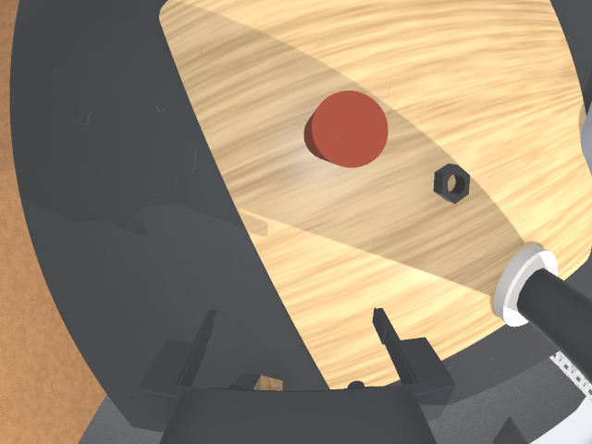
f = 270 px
The nut at <459, 184> has a depth from the camera of 18.6 centimetres.
Given the cylinder at <347, 129> and the point at <585, 178>, the farther one from the lens is the point at <585, 178>.
In this image, the depth of the point at <80, 70> is roughly 15.9 centimetres.
